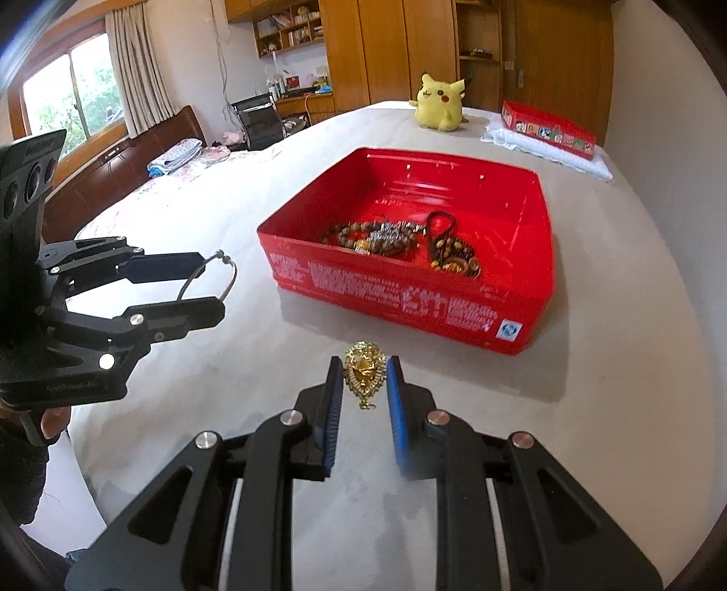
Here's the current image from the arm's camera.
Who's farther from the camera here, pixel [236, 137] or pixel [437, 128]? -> pixel [236, 137]
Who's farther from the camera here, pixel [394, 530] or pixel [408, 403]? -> pixel [394, 530]
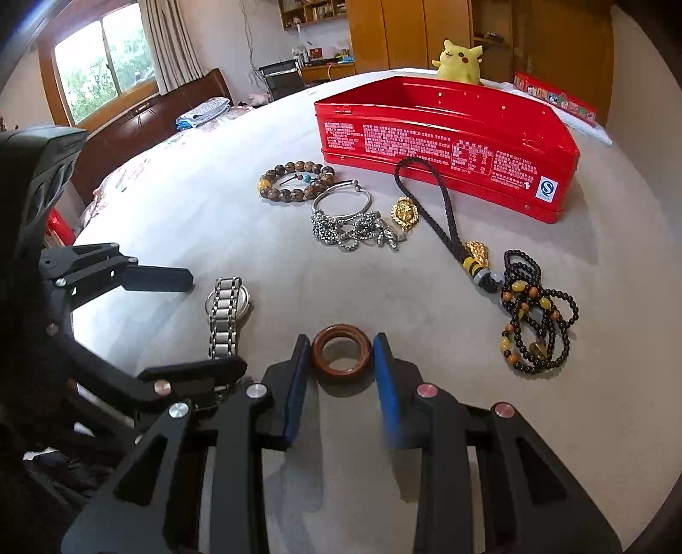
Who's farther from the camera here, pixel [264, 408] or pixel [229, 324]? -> pixel [229, 324]
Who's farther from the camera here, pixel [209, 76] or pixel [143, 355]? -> pixel [209, 76]
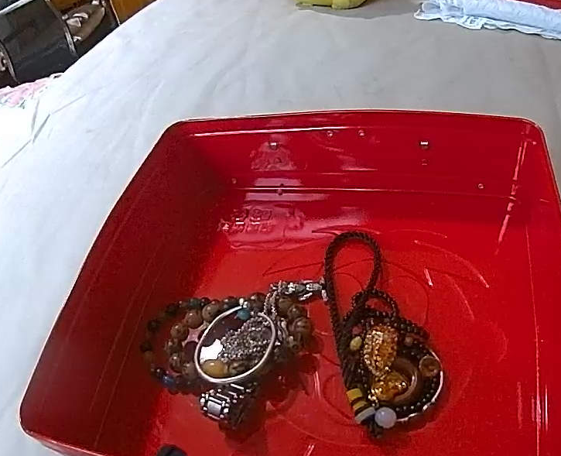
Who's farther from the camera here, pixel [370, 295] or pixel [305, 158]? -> pixel [305, 158]
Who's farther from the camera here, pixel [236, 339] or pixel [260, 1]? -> pixel [260, 1]
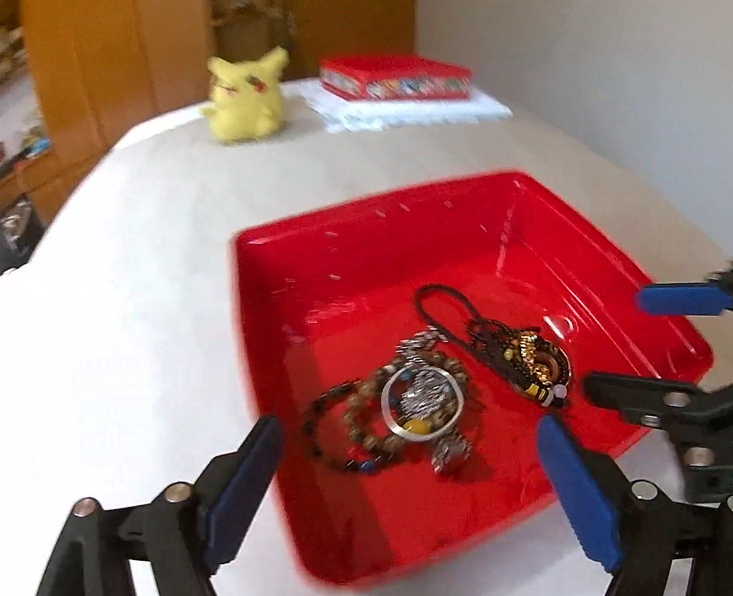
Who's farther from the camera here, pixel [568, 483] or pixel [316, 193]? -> pixel [316, 193]
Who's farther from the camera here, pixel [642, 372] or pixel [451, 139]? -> pixel [451, 139]
